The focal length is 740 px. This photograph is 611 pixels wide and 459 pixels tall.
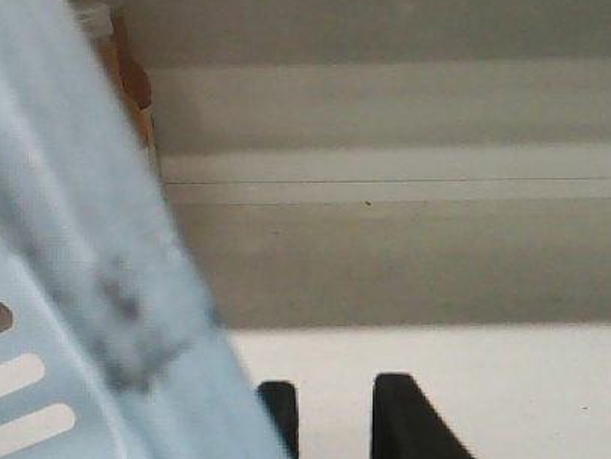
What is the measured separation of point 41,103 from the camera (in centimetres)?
6.3

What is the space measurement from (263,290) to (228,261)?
5.3 cm

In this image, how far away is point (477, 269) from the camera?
551mm

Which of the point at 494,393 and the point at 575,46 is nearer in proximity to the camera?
the point at 494,393

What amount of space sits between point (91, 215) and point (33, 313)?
196 mm

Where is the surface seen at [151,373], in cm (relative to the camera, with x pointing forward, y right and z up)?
(6.2, -1.3, -1.2)

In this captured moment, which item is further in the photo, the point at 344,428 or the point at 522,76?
the point at 522,76

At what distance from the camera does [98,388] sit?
24.9cm

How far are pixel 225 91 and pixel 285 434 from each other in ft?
1.783

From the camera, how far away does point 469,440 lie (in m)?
0.384

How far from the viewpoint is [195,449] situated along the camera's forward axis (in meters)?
0.069

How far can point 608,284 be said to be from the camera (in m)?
0.522

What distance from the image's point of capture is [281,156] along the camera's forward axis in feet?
2.137

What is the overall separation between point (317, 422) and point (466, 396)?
3.39 inches

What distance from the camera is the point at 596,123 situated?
2.042ft

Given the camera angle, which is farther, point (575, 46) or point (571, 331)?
point (575, 46)

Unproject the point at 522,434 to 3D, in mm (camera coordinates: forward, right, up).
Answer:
(386, 115, -108)
